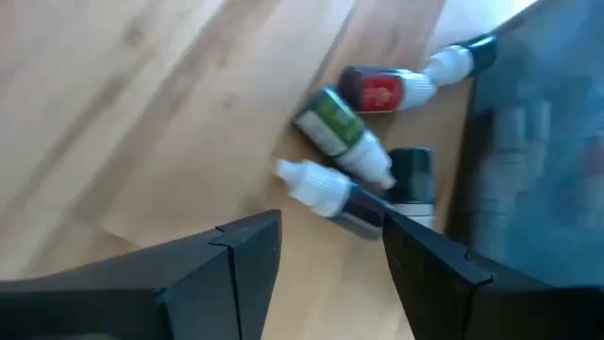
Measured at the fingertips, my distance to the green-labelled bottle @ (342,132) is 1.3 inches.
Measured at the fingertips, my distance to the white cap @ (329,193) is 0.4 inches.
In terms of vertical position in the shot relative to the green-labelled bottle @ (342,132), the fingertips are further down.
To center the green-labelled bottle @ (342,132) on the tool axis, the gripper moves 0.1 inches to the right and 1.1 inches up.
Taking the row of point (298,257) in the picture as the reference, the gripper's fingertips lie above it.
